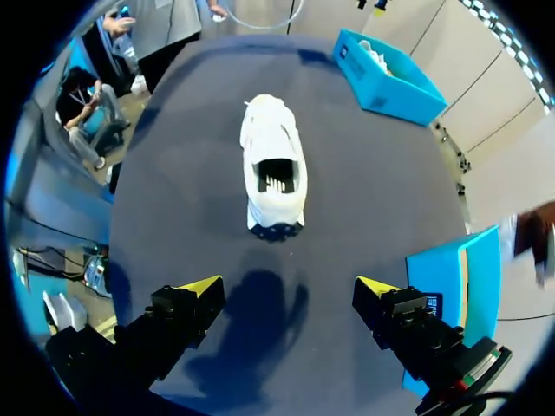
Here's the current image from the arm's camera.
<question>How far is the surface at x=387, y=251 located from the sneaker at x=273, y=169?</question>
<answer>approximately 10.7 inches</answer>
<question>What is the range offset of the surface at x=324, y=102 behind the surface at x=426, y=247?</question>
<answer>approximately 2.9 inches</answer>
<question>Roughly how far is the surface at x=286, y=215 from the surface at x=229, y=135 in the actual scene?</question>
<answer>approximately 9.7 inches</answer>
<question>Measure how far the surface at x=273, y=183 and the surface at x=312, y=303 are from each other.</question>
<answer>approximately 8.4 inches</answer>
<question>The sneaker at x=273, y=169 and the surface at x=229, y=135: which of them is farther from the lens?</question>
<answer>the surface at x=229, y=135</answer>
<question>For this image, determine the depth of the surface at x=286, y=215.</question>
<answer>approximately 8.6 inches</answer>
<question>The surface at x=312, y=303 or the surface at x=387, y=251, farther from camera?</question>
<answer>the surface at x=387, y=251</answer>
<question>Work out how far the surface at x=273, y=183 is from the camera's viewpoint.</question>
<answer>approximately 11.5 inches</answer>
